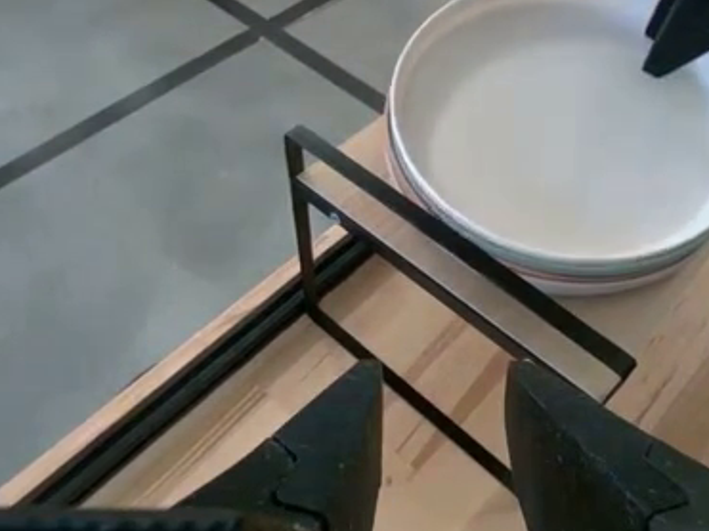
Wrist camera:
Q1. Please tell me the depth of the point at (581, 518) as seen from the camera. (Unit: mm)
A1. ~71 millimeters

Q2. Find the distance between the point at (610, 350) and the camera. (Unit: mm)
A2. ~245 millimeters

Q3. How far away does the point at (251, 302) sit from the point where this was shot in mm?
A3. ~466 millimeters

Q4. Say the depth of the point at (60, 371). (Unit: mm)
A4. ~1390 millimeters

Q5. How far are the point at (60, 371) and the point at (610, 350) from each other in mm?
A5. ~1381 millimeters

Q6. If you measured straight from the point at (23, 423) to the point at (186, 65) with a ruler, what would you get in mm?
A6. ~1209 millimeters

